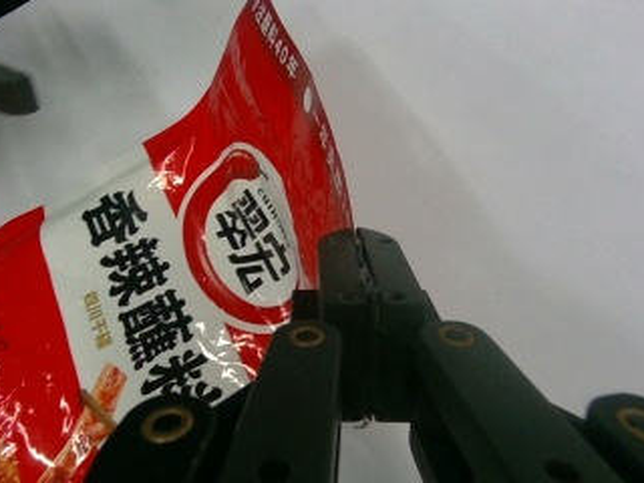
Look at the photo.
I need the actual distance from the surface at (520, 250) to the surface at (409, 105), not the on-screen one. Answer in centimetres. 8 centimeters
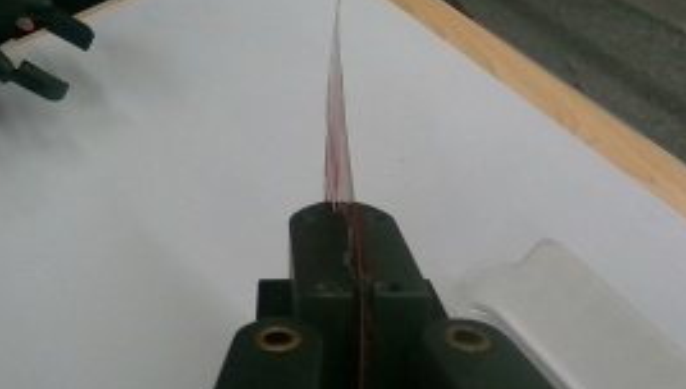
I need the actual distance from the surface at (267, 29) to the surface at (405, 157), not the on-screen one. Answer in centimetres. 21 centimeters
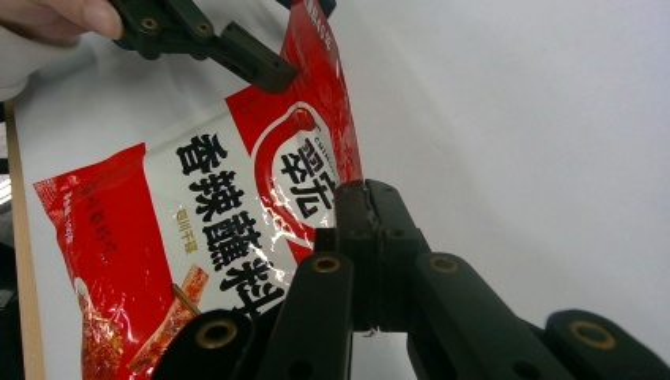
I need the actual distance from the surface at (353, 233) to the surface at (504, 331), not the on-screen one. Answer in centimetres. 4 centimeters
